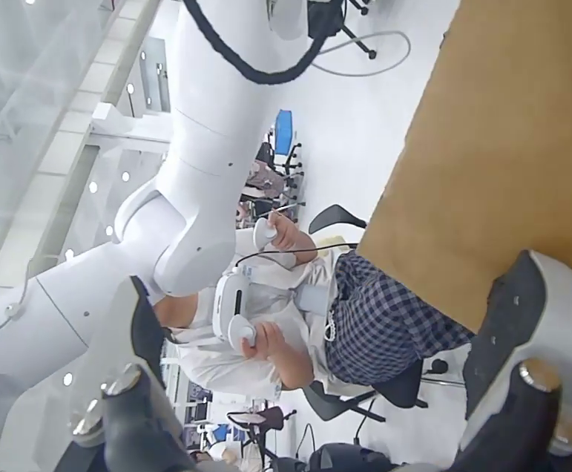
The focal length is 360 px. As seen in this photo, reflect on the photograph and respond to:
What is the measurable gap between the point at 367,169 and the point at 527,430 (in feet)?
7.441

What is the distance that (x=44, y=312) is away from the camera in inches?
13.69

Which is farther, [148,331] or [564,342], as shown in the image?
[148,331]

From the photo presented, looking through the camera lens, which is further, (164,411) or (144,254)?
(144,254)

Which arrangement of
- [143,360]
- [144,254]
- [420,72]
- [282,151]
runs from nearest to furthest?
[143,360]
[144,254]
[420,72]
[282,151]

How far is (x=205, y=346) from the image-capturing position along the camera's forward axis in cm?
85.4

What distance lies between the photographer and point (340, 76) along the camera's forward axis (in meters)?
2.838

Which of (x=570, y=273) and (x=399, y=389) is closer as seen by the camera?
(x=570, y=273)

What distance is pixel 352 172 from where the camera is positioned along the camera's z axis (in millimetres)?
2487

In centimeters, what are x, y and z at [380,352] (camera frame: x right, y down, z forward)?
(18.7, 24.0, 69.8)

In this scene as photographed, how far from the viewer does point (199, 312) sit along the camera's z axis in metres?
0.856

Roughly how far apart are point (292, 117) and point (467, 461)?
441.8 cm

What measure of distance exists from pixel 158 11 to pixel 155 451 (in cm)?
675.6

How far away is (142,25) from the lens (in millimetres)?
5489

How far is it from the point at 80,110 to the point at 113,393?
20.140 ft

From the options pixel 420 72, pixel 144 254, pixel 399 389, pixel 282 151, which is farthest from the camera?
pixel 282 151

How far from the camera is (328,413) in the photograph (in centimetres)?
95.5

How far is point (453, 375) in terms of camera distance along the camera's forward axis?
4.038ft

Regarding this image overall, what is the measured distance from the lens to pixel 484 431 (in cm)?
6.2

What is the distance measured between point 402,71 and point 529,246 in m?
2.089

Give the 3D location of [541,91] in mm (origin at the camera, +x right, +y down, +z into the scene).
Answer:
(67, -39, 85)

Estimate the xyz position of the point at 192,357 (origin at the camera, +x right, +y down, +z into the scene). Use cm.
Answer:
(-22.6, 28.9, 85.8)

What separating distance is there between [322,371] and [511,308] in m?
0.895
